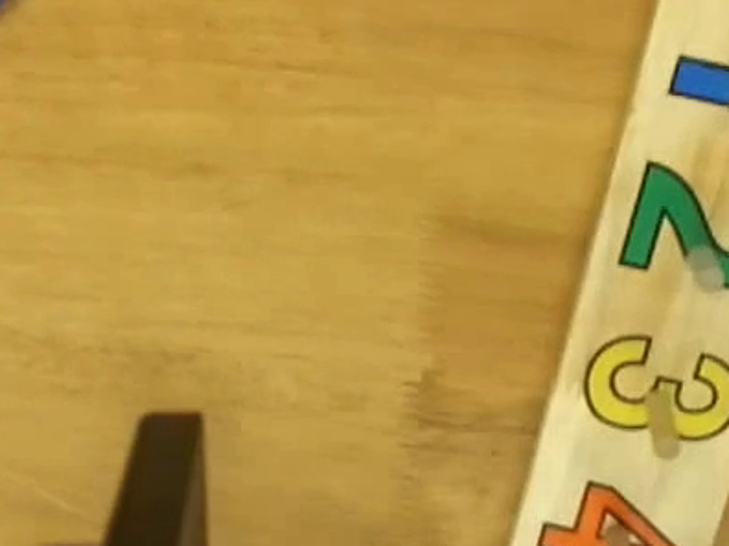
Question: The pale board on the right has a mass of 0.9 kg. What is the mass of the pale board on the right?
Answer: 0.9 kg

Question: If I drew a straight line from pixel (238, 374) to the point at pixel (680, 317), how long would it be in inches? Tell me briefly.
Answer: Around 5in.

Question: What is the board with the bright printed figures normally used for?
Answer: Teaching children numbers and counting

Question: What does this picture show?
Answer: A wooden surface seen from above, with a pale board bearing colourful numbers along the right side and a dark gripper finger at the lower left.

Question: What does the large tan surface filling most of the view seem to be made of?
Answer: Wood

